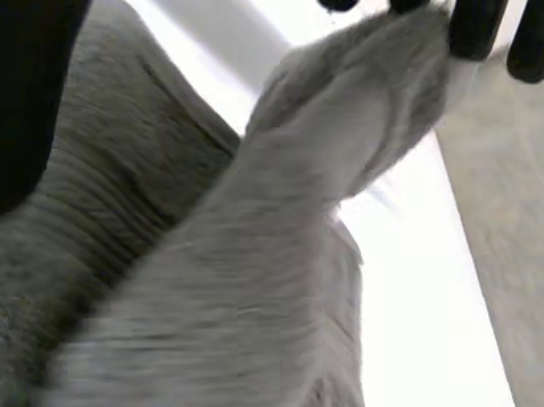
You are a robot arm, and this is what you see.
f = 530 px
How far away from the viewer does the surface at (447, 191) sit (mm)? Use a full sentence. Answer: Relative to the camera, the surface at (447, 191) sits at a depth of 707 millimeters.
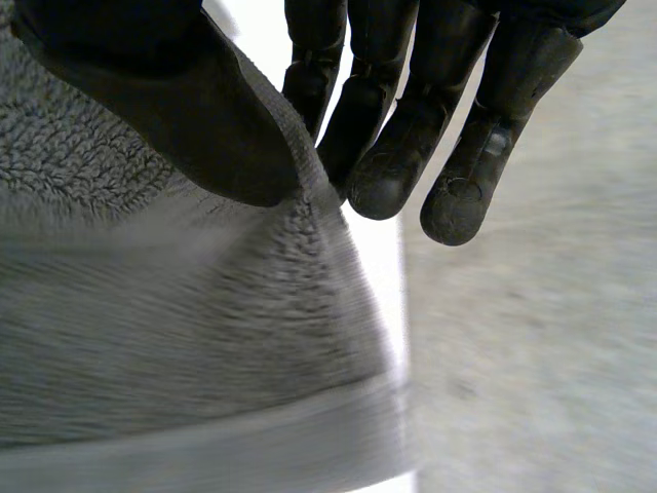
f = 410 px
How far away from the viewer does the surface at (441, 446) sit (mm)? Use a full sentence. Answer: Relative to the camera, the surface at (441, 446) sits at a depth of 502 millimeters.
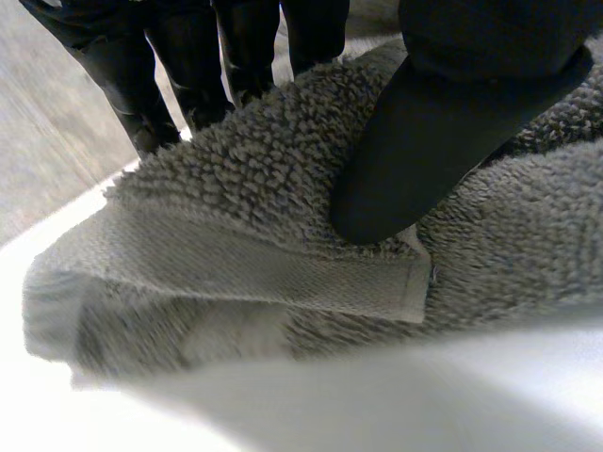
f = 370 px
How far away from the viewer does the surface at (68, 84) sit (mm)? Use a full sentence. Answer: Relative to the camera, the surface at (68, 84) sits at a depth of 592 millimeters.
